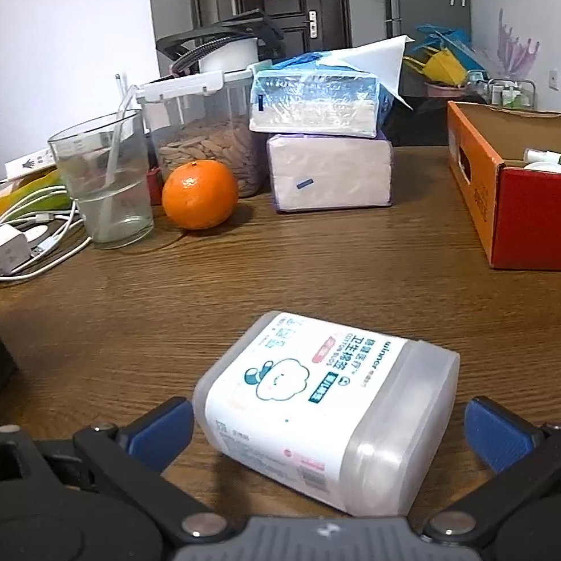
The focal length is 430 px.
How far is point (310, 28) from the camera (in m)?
3.840
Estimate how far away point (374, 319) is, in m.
0.236
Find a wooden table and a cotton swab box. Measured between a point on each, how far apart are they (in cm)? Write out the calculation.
Wooden table: pixel (390, 280), depth ~ 26.7 cm
Cotton swab box: pixel (326, 411), depth ~ 13.1 cm
Offset in the image plane ~ 6.0 cm
Depth offset = 26.7 - 13.1 = 13.6 cm
Total distance = sqrt(offset in the image plane**2 + depth offset**2) = sqrt(6.0**2 + 13.6**2) = 14.9 cm
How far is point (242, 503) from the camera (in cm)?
14.8
